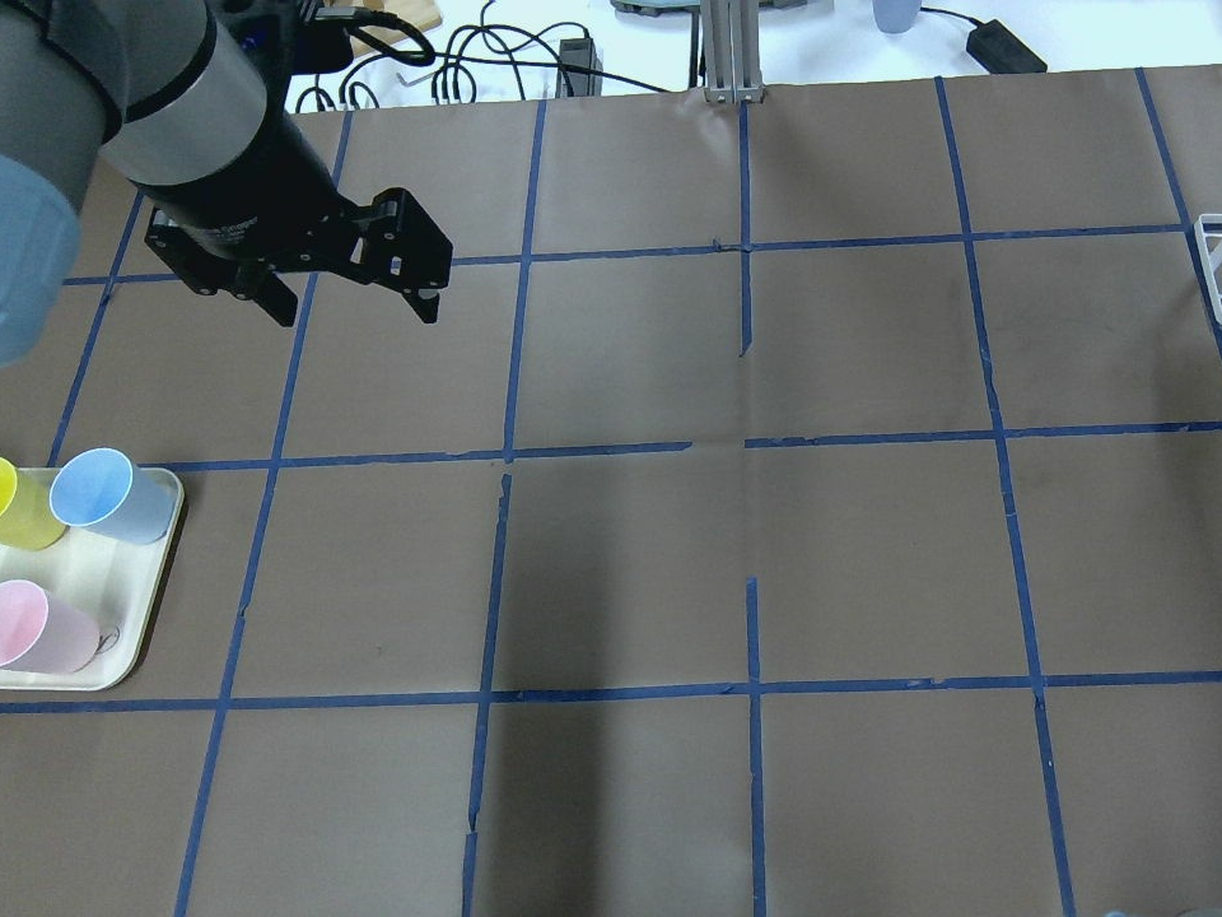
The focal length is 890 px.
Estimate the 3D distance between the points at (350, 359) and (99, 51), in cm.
68.4
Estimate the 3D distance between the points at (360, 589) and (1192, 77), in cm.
107.8
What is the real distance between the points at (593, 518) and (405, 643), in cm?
20.6
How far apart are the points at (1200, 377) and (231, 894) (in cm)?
99.8
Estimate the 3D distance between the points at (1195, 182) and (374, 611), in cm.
97.3
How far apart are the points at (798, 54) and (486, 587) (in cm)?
83.6
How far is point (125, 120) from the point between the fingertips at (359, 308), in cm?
21.4
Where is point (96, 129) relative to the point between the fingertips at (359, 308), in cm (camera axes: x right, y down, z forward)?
1.9, -1.7, -25.9
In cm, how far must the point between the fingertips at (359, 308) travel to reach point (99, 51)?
26.9
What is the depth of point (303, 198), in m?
0.431
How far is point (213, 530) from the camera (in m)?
0.876
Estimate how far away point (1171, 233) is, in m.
0.959
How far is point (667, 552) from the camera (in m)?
0.841
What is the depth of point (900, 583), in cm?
81.9
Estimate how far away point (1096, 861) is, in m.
0.715
